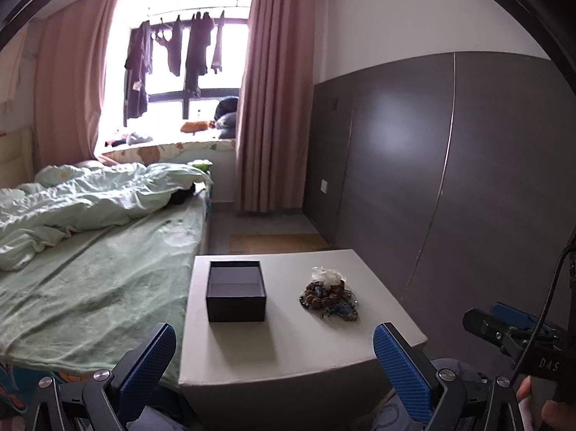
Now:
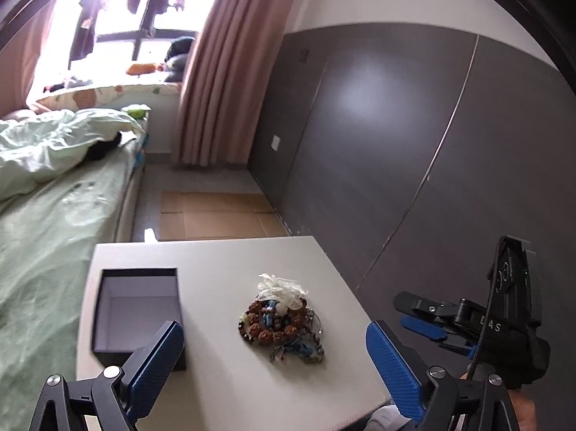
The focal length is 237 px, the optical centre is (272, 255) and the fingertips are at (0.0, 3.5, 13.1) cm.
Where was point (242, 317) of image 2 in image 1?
[302, 294]
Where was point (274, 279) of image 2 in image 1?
[321, 268]
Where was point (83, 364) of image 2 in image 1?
[190, 321]
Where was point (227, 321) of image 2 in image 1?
[291, 296]
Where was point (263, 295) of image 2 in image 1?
[315, 279]
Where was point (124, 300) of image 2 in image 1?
[221, 285]
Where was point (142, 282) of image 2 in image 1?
[235, 271]
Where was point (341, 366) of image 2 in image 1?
[371, 324]
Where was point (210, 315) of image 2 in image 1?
[280, 293]
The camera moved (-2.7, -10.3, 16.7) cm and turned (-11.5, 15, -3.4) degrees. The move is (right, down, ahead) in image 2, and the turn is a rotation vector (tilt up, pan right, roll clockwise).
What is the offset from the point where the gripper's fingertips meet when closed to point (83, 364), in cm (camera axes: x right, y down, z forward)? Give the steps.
In image 1: (190, 321)
Lens distortion: too large to triangulate
Depth by eye ≈ 18.8 cm
Right of the camera ≈ -22.3 cm
Down from the camera ≈ 12.9 cm
From the fingertips = (right, down, depth) − fingertips = (-22.3, 12.9, 18.8) − (0.0, 3.5, 13.1) = (-22.3, 9.4, 5.7) cm
Between the fingers? no
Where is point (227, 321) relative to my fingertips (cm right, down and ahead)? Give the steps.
In image 1: (291, 296)
Lens distortion: small
Without the rotation = (291, 296) rotated by (11.5, -15, 3.4) degrees = (227, 247)
Shift in y = 247 − 321 = -74 px
Pixels from centre = 247 − 255 = -8 px
Depth = (focal length × move down − pixels from centre × move ahead) / shift = (237 × (-10.3) − (-8) × 16.7) / (-74) = (-2441.1 − (-133.6)) / (-74) = -2307.5 / (-74) = 31.2 cm
Right of the camera ≈ -6.2 cm
Down from the camera ≈ 9.1 cm
From the fingertips = (right, down, depth) − fingertips = (-6.2, 9.1, 31.2) − (0.0, 3.5, 13.1) = (-6.2, 5.6, 18.1) cm
Between the fingers? no
